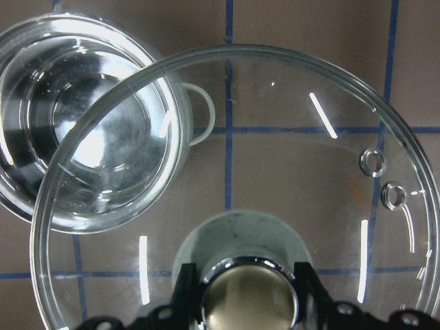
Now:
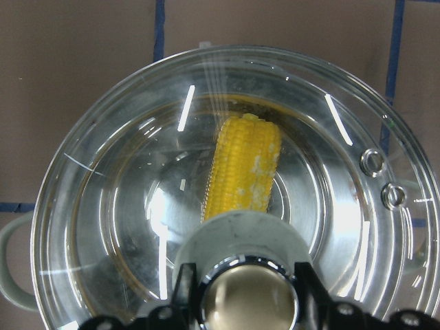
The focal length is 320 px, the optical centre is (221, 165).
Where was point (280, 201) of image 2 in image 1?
[142, 112]
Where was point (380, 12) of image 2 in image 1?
out of view
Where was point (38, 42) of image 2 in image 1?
out of view
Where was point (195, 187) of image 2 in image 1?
[84, 106]
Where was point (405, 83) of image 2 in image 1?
[238, 24]
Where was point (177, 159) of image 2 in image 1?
[68, 87]
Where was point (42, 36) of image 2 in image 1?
out of view
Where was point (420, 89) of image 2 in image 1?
[250, 28]
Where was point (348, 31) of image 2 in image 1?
out of view
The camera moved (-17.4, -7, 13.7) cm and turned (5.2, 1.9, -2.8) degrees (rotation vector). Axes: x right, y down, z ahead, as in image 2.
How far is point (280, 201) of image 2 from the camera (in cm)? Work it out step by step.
Match in image 1: (142, 112)
Lens distortion: small
Corrected for the turn = (142, 112) rotated by (-5.2, -1.9, 2.8) degrees = (134, 137)
Parallax in x = 134 - 280 = -146 px
Pixels from centre = 134 - 221 = -87 px
Depth = (focal length * move right - pixels from centre * move ahead) / parallax = (320 * (-17.4) - (-87) * 13.7) / (-146) = (-5568 - (-1191.9)) / (-146) = -4376.1 / (-146) = 30.0 cm
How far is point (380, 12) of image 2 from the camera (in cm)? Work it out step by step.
Match in image 1: out of view, so can't triangulate
Estimated depth ~ 32.4 cm
